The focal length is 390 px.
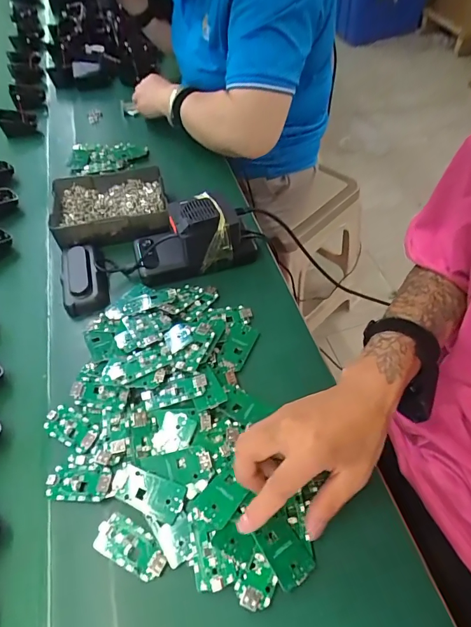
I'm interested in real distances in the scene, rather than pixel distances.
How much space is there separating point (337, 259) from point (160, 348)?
3.450ft

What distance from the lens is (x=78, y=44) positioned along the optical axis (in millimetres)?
942

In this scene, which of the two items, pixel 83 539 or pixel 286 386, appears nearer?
pixel 83 539

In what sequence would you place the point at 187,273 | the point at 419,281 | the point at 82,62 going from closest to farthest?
the point at 419,281, the point at 187,273, the point at 82,62

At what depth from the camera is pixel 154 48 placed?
941 millimetres

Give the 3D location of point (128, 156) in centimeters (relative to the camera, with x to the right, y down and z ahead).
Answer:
(-18.9, -27.9, 69.9)

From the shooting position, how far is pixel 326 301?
1.19 m

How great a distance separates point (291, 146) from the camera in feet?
2.60

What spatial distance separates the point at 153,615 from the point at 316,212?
0.85 meters

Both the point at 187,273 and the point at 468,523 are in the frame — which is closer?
the point at 468,523

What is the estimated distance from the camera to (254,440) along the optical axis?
31.1 centimetres

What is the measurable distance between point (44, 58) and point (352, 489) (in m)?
1.20

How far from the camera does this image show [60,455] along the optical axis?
0.38 meters

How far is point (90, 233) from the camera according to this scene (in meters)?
0.55

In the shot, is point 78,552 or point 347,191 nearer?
point 78,552

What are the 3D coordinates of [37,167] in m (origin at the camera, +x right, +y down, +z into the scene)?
(-0.446, -0.329, 0.891)

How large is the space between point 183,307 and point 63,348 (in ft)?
0.49

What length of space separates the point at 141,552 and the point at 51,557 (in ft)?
0.26

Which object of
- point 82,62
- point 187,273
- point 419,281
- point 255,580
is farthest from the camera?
point 82,62

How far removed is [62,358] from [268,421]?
26.6 cm

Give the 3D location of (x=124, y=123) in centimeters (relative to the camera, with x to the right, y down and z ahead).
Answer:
(-22.8, -38.9, 81.0)

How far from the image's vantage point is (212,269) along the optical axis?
1.711ft

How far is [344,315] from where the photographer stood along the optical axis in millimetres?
1321
